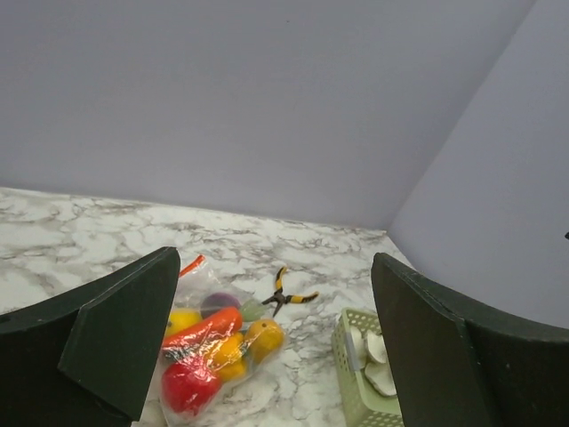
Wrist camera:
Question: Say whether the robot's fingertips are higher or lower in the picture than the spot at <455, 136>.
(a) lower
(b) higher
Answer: (a)

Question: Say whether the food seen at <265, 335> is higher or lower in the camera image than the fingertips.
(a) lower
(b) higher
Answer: (a)

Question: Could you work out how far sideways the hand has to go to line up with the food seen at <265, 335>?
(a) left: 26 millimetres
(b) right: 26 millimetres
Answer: (a)

